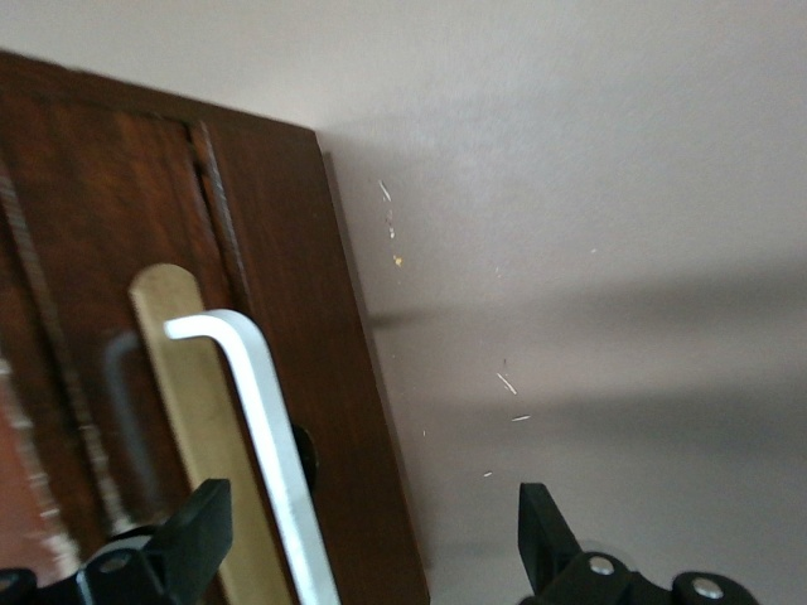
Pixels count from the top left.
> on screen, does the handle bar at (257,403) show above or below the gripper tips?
above
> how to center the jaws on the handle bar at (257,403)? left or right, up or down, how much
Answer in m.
0.042 to the left, 0.028 up
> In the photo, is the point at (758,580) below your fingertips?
yes
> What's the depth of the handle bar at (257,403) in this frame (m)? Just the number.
0.172
